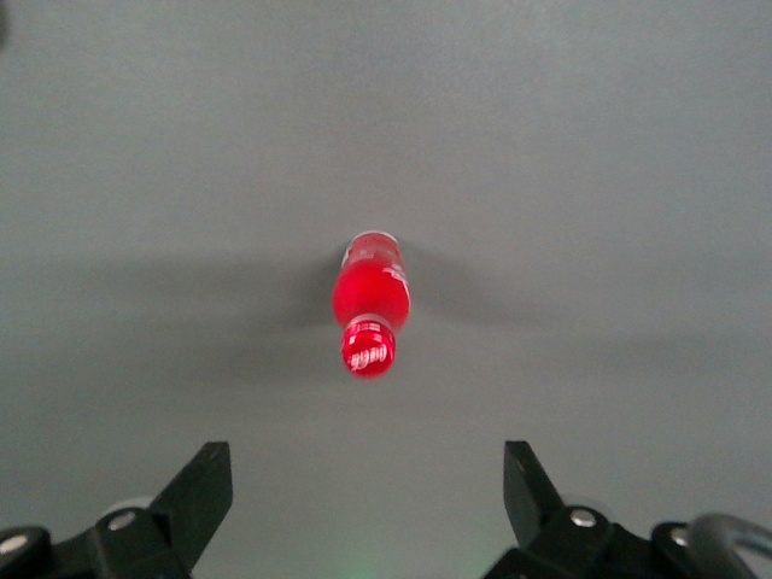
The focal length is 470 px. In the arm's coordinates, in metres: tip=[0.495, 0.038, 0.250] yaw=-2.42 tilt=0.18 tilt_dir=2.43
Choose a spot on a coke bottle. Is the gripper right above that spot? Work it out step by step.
Coke bottle: at (357, 298)
Spot straight below the gripper: (367, 366)
Error right in the image ≈ -0.005 m
Error up in the image ≈ 0.017 m
Image right, in the arm's axes = (cos(yaw), sin(yaw)) = (cos(-2.42), sin(-2.42)) = (-0.751, -0.661)
Image up, in the arm's axes = (-sin(yaw), cos(yaw)) = (0.661, -0.751)
Move = error right × image right + error up × image up = -0.005 × (-0.751, -0.661) + 0.017 × (0.661, -0.751) = (0.015, -0.009) m
New position = tip + move = (0.495, 0.038) + (0.015, -0.009) = (0.510, 0.029) m
Length of the move = √(0.015² + (-0.009)²) = 0.017 m
Lined up (within 0.02 m)? 0.017 < 0.02, so yes
